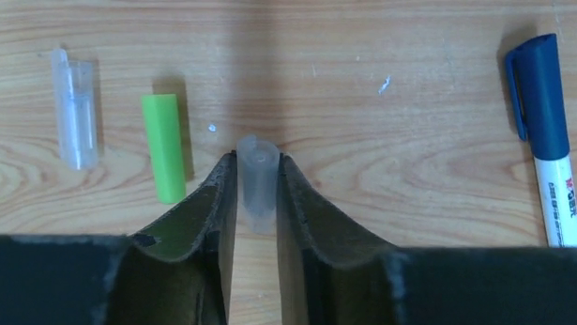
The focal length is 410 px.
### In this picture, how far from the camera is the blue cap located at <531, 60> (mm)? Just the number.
126

